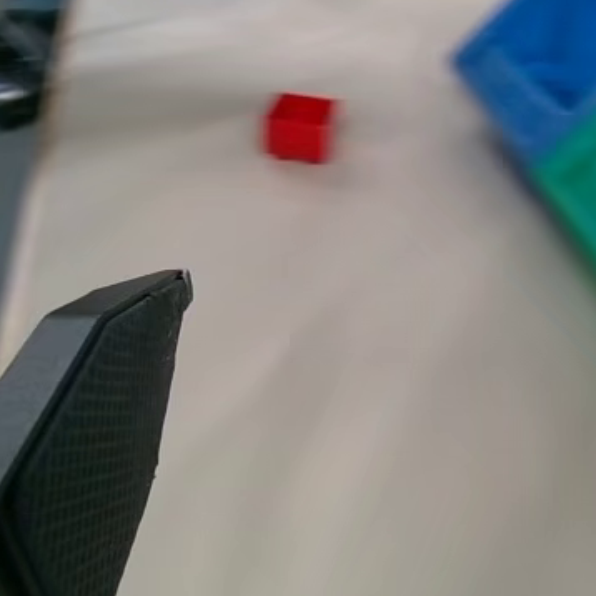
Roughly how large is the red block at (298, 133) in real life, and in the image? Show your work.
Actual size ≈ 3.4 cm
Edges: (295, 161), (303, 94)
Size in pixels = √((303 - 295)² + (161 - 94)²) = 67 px
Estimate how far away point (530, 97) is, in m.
0.293
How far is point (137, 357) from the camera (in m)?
0.080
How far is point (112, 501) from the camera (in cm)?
7.2
